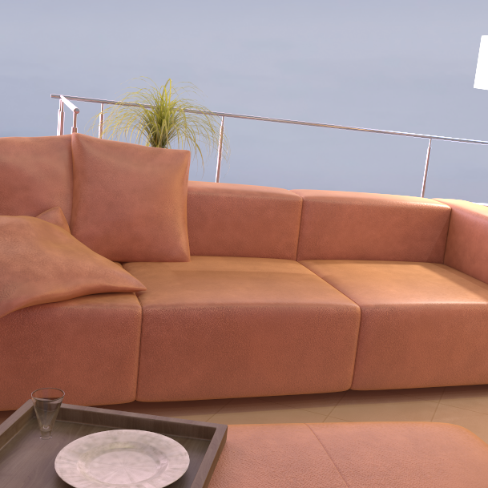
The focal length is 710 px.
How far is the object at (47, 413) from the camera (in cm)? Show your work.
Opposite edges: (58, 388), (42, 438)
Actual span ≈ 10.3 cm
Span in pixels = sqrt((58 - 42)^2 + (438 - 388)^2) = 52 px
Depth = focal length * actual span / span in pixels = 710 * 10.3 / 52 = 140.6 cm
